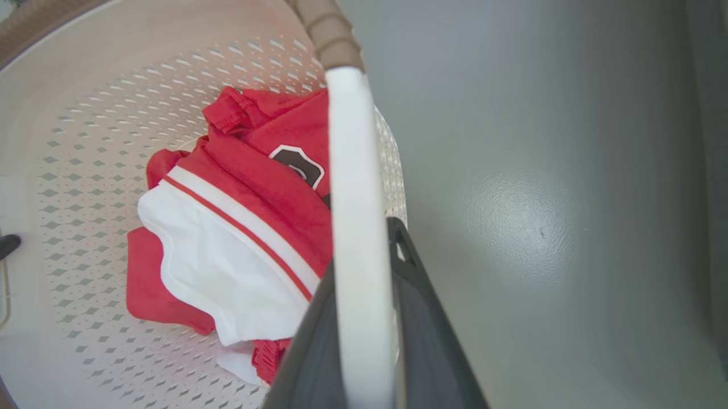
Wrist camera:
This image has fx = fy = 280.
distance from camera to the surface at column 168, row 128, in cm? 20 centimetres.
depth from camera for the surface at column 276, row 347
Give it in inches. Depth: 6 inches.
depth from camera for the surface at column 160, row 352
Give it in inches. Its depth is about 8 inches.
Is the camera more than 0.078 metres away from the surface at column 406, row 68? yes
